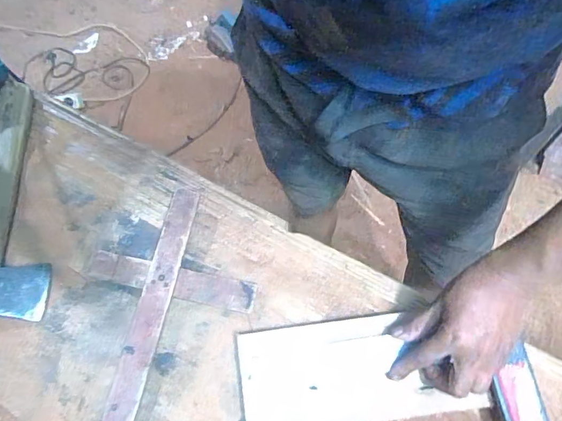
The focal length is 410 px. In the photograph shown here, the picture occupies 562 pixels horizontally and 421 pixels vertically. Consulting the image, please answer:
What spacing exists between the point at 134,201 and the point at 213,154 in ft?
2.621

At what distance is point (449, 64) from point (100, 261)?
17.76 inches

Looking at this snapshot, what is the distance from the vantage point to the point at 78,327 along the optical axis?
0.493 meters

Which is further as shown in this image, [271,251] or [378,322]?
[271,251]

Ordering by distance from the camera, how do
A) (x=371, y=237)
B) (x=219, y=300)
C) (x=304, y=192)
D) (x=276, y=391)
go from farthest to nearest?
(x=371, y=237) > (x=304, y=192) > (x=219, y=300) > (x=276, y=391)

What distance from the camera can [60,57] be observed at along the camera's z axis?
166.6 centimetres

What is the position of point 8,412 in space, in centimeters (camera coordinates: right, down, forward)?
(-32.3, 23.9, 45.6)

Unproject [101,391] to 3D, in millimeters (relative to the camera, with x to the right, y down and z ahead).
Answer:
(-212, 213, 462)

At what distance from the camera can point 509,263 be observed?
1.299 ft

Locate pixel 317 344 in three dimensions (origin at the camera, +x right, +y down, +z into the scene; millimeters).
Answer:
(41, 157, 477)

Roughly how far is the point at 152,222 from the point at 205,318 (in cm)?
15.4

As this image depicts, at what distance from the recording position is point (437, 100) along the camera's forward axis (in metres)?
0.429

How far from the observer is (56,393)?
0.462 metres

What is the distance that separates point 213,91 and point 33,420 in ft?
4.132

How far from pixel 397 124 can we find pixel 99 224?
1.326 ft

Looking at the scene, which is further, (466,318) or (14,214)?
(14,214)

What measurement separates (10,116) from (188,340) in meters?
0.426

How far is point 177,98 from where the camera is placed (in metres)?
1.515

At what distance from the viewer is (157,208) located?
56.3 centimetres

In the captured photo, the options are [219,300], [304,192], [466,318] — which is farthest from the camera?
[304,192]

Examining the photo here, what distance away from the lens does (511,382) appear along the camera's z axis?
0.443m

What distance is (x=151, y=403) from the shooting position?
460mm
